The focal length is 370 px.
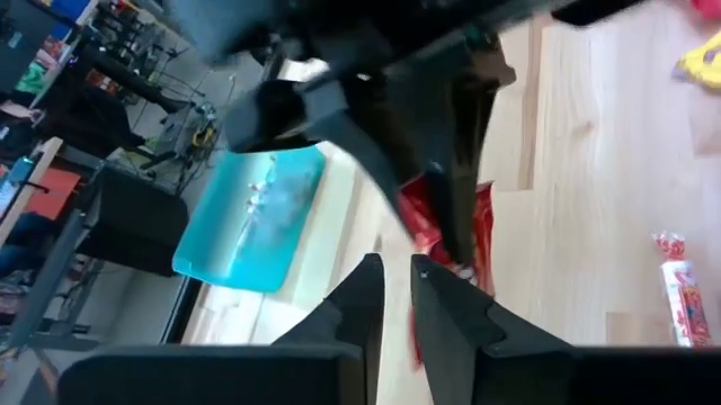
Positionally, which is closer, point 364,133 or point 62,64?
point 364,133

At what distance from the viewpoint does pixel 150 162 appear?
326.4 centimetres

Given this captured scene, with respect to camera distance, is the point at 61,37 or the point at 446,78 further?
the point at 61,37

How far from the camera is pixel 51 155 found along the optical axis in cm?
222.1

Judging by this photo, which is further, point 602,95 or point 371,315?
point 602,95

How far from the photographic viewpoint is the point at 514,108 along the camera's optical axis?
0.295 metres

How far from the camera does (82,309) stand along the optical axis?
3.000 m

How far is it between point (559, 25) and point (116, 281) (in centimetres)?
345.8

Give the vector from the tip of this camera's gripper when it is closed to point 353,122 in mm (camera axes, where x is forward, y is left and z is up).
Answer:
(29, 14, 51)

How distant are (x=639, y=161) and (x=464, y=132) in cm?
16.1

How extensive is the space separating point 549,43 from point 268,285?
0.337m

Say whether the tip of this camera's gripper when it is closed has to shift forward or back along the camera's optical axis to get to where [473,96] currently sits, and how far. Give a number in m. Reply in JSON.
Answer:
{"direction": "forward", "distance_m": 0.025}

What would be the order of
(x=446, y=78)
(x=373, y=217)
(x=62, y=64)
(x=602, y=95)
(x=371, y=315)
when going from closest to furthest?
(x=371, y=315)
(x=446, y=78)
(x=602, y=95)
(x=373, y=217)
(x=62, y=64)

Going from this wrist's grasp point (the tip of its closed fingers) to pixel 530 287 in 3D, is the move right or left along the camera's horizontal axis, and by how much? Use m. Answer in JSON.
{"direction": "right", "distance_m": 0.097}

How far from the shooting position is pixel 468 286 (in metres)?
0.082

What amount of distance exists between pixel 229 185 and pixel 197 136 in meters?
2.978

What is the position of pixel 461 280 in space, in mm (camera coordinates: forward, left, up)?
(85, -23, -18)

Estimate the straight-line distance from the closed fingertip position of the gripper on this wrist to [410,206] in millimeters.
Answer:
37

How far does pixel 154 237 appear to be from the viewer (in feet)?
7.180

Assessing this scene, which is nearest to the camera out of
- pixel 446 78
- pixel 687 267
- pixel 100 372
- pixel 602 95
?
pixel 100 372

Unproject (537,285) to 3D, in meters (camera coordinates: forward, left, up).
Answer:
(0.231, -0.111, -0.051)

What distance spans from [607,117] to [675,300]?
12.6cm

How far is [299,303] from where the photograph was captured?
357 mm

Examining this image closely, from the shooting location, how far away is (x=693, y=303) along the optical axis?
177 mm

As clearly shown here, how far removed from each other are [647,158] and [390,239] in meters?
0.189

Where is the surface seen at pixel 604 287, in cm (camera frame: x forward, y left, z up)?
(20.9, -13.9, -4.7)

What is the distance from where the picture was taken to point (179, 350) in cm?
3.5
